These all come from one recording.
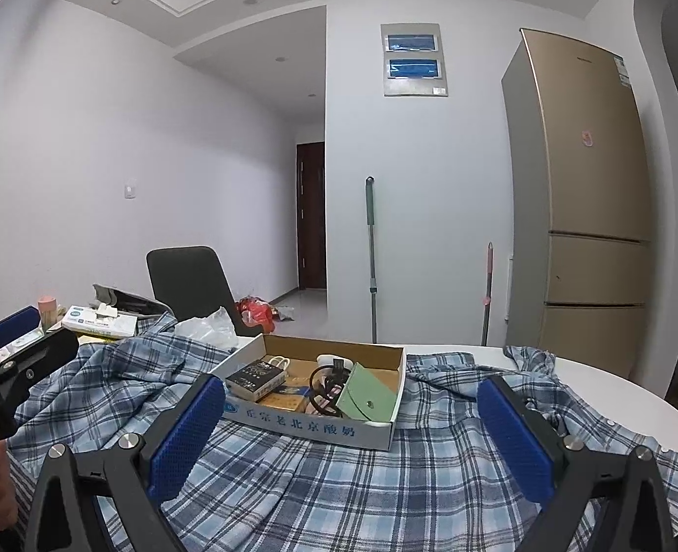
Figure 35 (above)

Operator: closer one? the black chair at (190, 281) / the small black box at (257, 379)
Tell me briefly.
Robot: It's the small black box.
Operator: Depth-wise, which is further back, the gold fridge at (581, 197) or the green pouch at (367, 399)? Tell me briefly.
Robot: The gold fridge, it's more distant.
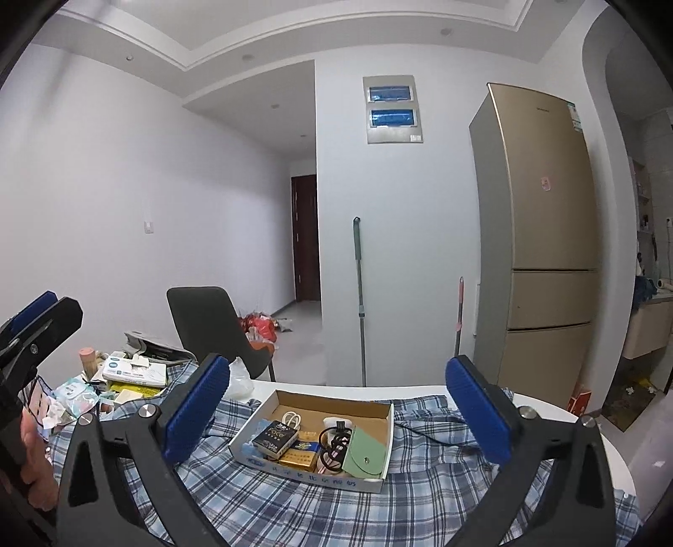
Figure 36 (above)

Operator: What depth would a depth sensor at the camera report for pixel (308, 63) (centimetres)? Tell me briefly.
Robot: About 139.4 cm from the camera.
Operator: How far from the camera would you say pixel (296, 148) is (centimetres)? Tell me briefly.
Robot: Estimated at 351.4 cm.
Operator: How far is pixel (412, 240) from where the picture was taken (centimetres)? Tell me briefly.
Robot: 139.0 cm, roughly.
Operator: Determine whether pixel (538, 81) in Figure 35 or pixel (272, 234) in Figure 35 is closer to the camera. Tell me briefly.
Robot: The closer one is pixel (538, 81) in Figure 35.
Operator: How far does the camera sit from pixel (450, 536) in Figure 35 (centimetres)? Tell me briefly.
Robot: Pixel (450, 536) in Figure 35 sits about 15.2 cm away.
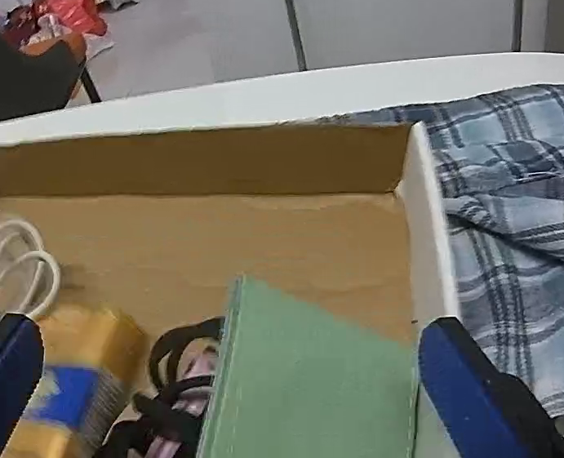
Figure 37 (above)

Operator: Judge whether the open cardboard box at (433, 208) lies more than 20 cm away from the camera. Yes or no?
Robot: No.
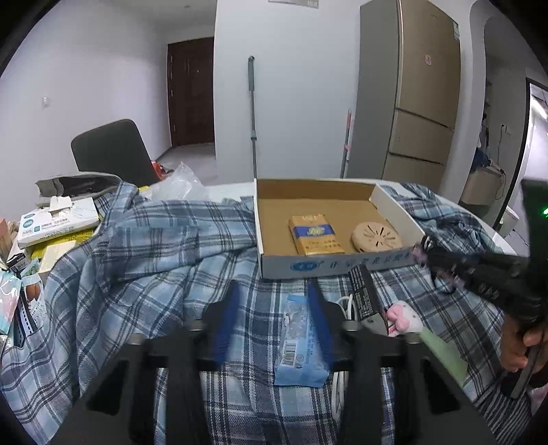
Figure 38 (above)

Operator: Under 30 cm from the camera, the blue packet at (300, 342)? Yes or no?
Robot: Yes.
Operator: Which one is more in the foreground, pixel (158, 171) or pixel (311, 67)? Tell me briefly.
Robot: Pixel (311, 67) is closer.
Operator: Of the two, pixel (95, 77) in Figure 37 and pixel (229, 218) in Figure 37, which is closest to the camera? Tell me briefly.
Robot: Pixel (229, 218) in Figure 37, it seems.
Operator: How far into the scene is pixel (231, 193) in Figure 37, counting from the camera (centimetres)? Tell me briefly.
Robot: Roughly 23.4 cm.
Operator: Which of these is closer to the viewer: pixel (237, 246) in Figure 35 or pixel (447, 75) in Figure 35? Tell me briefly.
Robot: The closer one is pixel (447, 75) in Figure 35.
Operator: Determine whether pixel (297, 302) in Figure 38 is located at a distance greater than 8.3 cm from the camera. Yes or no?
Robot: Yes.
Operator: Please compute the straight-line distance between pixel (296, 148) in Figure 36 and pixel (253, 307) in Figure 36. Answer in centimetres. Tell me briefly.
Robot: Looks like 239.7 cm.
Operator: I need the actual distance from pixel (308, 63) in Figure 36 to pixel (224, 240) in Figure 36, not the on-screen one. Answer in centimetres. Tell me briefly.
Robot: Roughly 190.1 cm in a straight line.
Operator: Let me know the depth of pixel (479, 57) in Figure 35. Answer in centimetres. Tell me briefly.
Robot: Pixel (479, 57) in Figure 35 sits about 116.7 cm away.
